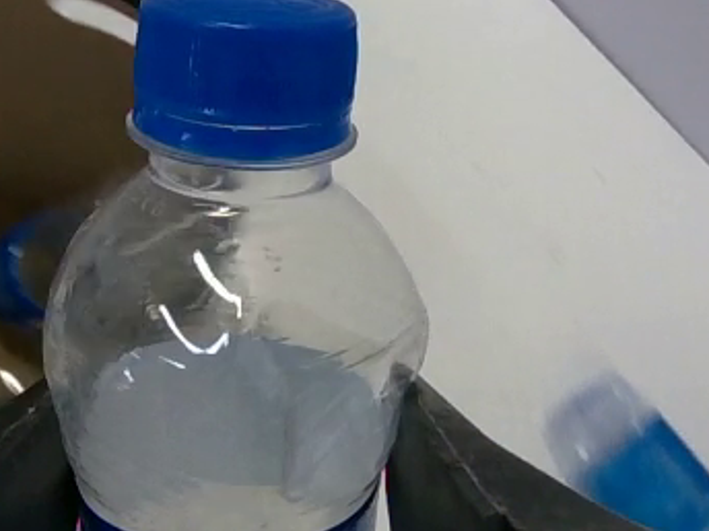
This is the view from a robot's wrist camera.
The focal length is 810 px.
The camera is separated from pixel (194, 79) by 0.101m.
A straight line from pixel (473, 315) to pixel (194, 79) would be 0.470m long.
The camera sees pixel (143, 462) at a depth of 0.105m.
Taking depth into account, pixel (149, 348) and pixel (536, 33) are 0.600m apart.
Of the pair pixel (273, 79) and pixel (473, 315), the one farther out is pixel (473, 315).
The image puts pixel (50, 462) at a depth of 0.115m.
